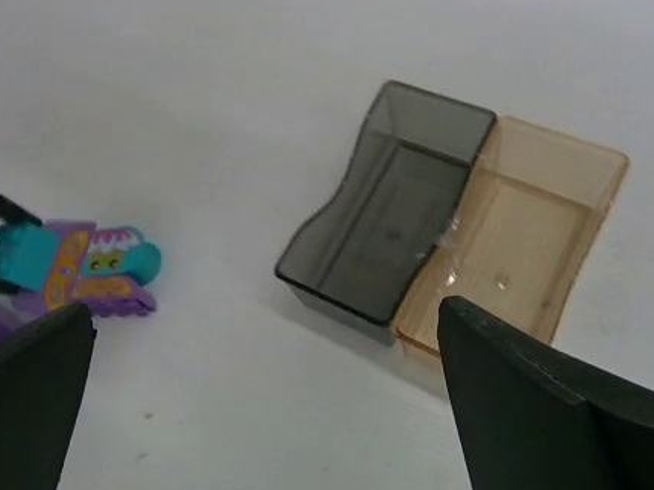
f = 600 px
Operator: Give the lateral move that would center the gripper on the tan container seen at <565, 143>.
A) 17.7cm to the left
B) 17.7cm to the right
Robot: B) 17.7cm to the right
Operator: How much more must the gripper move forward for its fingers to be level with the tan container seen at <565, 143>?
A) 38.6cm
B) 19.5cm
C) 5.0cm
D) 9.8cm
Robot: B) 19.5cm
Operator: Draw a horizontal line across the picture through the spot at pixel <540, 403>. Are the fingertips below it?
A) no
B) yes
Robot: A) no
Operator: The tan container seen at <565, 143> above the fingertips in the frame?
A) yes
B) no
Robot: A) yes
